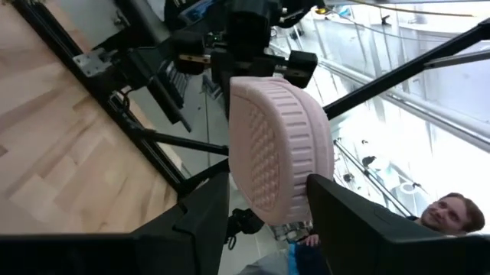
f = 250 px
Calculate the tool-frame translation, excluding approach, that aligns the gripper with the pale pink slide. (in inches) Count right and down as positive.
0.5, -0.6

